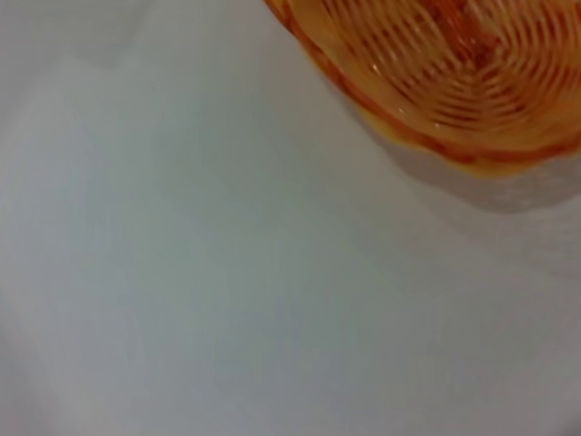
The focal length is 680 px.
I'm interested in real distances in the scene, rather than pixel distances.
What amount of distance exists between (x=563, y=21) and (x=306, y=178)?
11.0 cm

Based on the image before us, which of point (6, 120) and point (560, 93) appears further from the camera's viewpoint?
point (6, 120)

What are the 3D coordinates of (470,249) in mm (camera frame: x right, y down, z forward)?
(66, 12, 255)

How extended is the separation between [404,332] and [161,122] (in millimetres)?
131

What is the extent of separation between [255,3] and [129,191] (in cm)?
10.1

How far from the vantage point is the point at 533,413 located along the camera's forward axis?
233 mm

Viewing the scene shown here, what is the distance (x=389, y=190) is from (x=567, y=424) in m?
0.101

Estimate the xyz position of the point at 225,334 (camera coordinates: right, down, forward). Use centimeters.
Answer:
(-2.4, 4.3, 25.3)

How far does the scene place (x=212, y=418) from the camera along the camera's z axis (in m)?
0.242

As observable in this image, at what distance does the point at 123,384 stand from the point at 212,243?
0.202 ft

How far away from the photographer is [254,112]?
0.933ft

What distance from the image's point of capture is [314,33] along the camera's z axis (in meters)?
0.240

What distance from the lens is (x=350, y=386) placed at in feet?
0.793

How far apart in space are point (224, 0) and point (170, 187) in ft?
0.303

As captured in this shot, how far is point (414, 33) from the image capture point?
0.263 m

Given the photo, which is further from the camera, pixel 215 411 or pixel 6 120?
pixel 6 120

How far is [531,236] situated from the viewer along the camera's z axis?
255mm

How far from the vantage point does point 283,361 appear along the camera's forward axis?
24.7cm

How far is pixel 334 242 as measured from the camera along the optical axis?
0.261 meters

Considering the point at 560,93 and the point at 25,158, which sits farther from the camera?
the point at 25,158

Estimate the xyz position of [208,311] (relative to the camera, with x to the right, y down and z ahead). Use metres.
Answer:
(-0.031, 0.035, 0.256)
